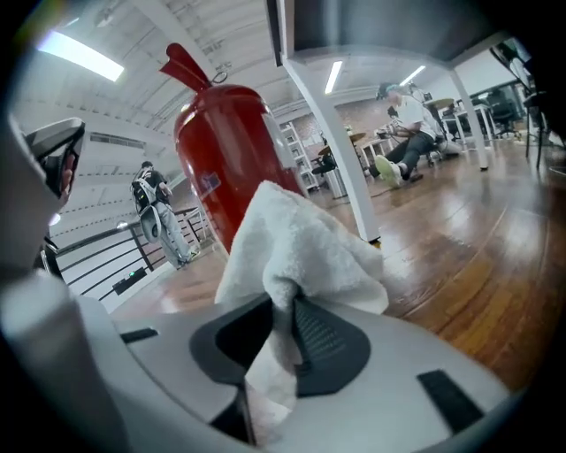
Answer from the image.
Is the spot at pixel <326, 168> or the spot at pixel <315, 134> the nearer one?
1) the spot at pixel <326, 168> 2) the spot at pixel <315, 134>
1) the spot at pixel <326, 168>
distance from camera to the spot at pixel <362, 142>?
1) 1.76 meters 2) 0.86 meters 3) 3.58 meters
3) 3.58 meters
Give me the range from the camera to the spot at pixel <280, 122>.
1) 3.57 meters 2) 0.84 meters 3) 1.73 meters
1) 3.57 meters
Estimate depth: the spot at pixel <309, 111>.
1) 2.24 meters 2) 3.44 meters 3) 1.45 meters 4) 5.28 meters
2) 3.44 meters
